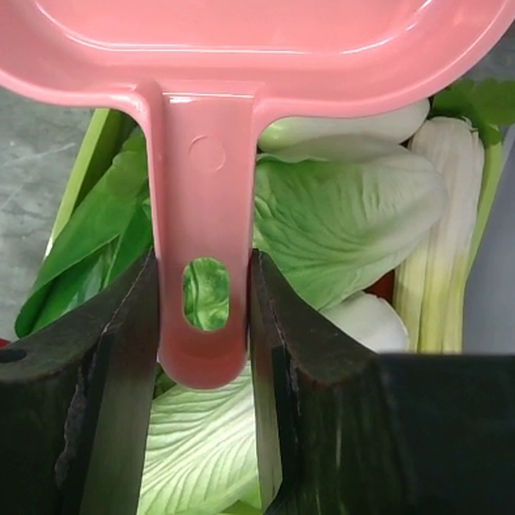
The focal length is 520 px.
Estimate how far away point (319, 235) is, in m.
0.265
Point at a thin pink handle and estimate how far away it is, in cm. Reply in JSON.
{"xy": [201, 139], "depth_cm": 12.4}
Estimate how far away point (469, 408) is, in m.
0.032
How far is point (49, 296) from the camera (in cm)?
30.5
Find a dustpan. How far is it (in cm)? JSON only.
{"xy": [209, 12], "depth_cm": 13.2}
